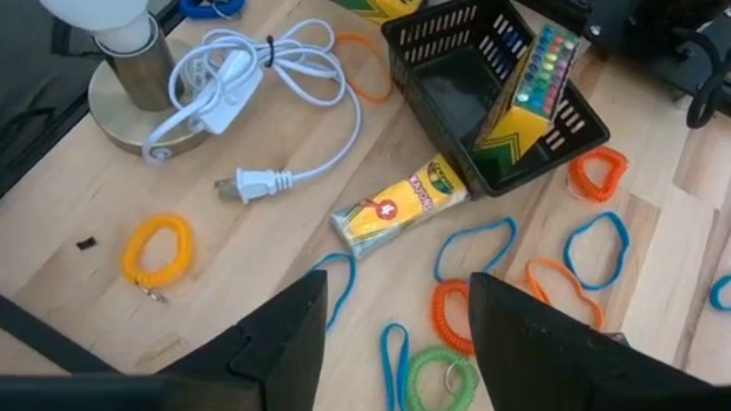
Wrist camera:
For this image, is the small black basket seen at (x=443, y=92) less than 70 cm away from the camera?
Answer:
Yes
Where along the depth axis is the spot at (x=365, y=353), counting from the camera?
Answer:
29.9 cm
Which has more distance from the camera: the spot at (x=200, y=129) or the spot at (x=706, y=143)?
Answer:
The spot at (x=706, y=143)
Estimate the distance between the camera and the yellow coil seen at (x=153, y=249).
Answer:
30.7 cm
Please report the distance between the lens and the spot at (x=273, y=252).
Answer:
31.7 cm
